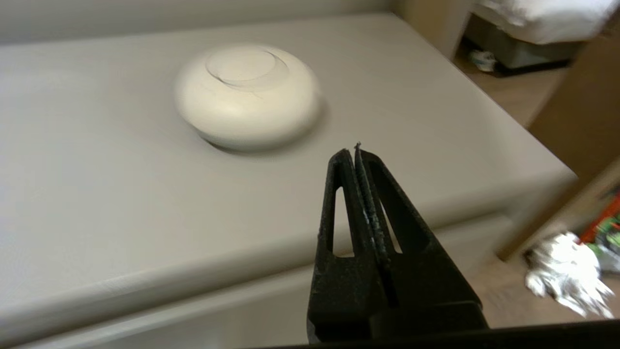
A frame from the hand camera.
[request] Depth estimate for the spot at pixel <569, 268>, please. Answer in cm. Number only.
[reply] 90.9
